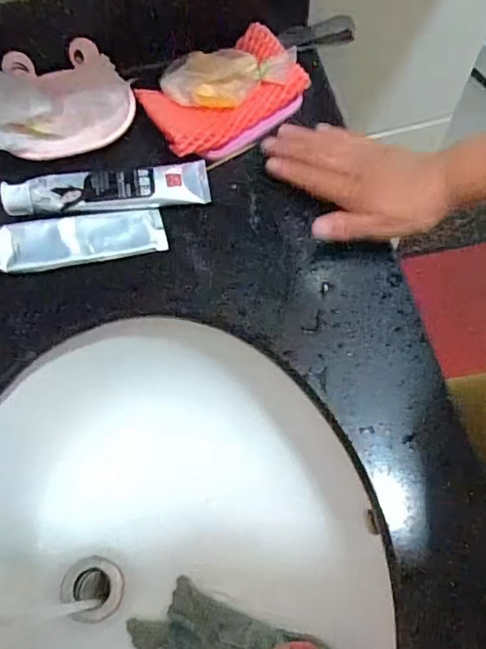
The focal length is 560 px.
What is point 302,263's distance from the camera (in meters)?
0.492

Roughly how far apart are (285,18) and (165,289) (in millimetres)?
329

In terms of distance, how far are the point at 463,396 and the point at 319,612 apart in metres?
0.255

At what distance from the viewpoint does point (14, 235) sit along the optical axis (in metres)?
0.491

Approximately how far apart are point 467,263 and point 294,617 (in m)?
0.441

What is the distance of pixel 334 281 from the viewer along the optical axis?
48.2cm

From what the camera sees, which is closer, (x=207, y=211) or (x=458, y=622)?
(x=458, y=622)

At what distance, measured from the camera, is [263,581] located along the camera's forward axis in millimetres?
515

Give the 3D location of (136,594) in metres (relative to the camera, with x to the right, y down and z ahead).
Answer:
(-0.105, 0.268, 0.536)

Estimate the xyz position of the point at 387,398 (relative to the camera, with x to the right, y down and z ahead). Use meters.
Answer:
(0.116, 0.060, 0.444)

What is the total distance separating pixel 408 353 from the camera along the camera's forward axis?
1.499 ft

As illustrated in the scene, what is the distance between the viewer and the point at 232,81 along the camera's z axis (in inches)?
21.49

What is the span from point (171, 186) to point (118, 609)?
407 millimetres

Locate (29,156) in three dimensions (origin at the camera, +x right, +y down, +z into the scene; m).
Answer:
(-0.195, -0.152, 0.526)

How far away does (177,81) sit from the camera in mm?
546

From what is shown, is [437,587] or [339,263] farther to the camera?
[339,263]

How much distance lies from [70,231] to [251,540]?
33.4 centimetres

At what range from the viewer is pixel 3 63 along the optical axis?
546 millimetres

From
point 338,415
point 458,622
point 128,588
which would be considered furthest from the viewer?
point 128,588

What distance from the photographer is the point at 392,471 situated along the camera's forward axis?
16.60 inches

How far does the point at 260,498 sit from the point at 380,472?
0.157 meters

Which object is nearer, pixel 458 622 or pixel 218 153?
pixel 458 622

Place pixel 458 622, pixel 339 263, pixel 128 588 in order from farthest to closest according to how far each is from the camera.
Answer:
pixel 128 588
pixel 339 263
pixel 458 622
